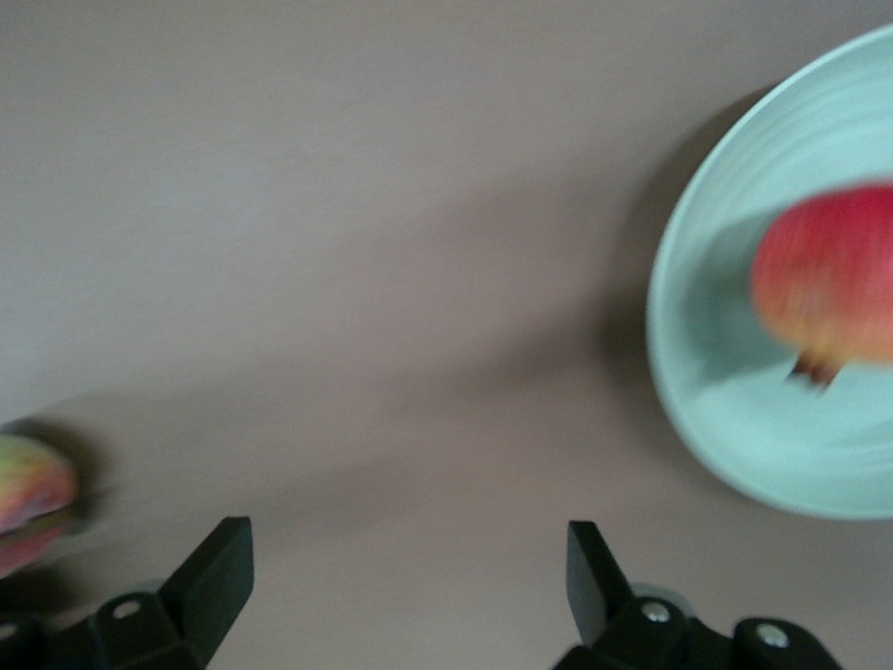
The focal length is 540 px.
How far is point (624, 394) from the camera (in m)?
0.29
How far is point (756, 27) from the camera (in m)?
0.24
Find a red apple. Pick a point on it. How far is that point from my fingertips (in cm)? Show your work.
Where the fingertips would meet: at (414, 533), depth: about 16.4 cm
Red apple: at (830, 279), depth: about 18.6 cm
Forward = object depth - fingertip depth = 18.6 - 16.4 = 2.2 cm
Right of the fingertips: about 14.3 cm
Down from the fingertips: about -8.0 cm
Total distance = sqrt(forward^2 + right^2 + down^2) = sqrt(2.2^2 + 14.3^2 + (-8.0)^2) = 16.5 cm
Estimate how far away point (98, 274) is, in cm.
28.9
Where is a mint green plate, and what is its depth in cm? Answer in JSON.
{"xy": [726, 419], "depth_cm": 27.2}
